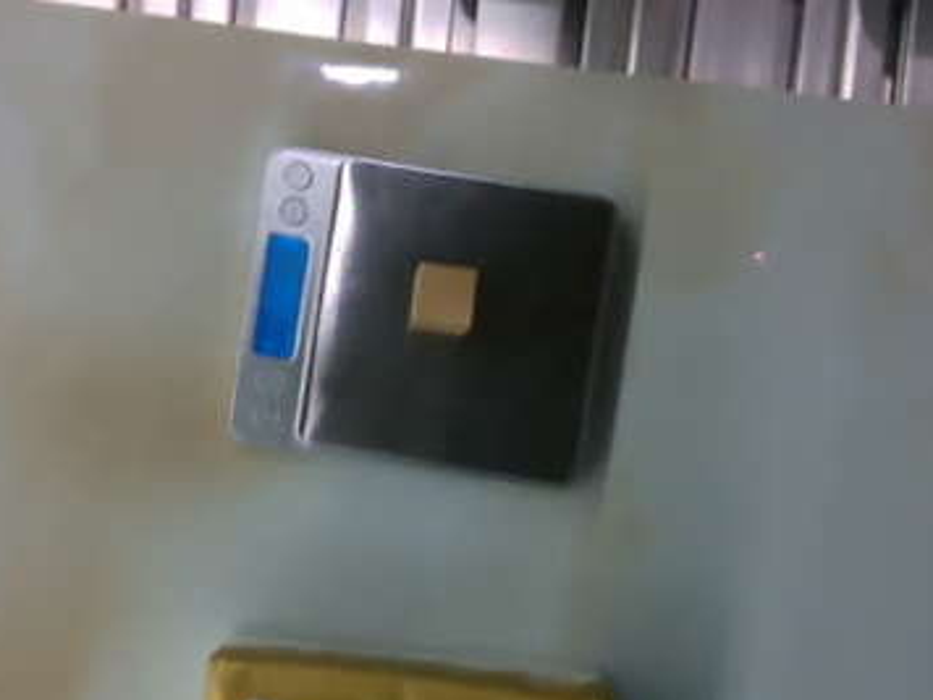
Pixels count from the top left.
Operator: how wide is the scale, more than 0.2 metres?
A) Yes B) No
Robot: B
